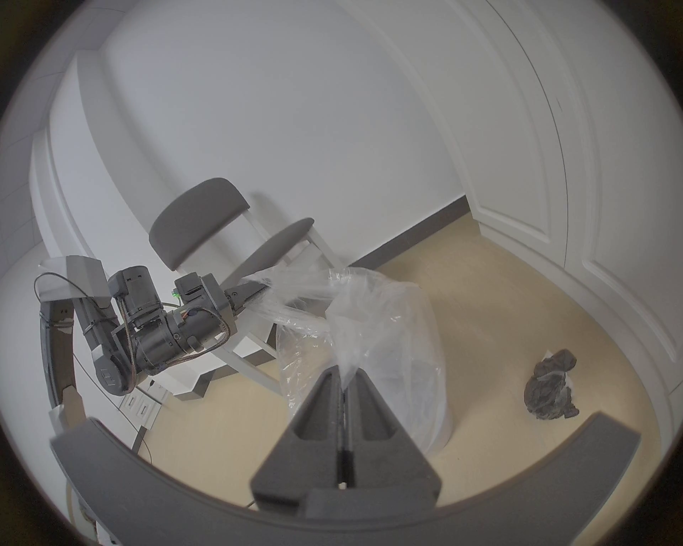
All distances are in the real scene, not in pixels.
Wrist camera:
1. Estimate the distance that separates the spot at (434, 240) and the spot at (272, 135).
Close to 33.3 inches.
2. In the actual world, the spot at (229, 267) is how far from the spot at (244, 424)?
I'd say 29.4 inches.
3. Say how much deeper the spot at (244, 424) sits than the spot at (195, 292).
Looks like 16.6 inches.
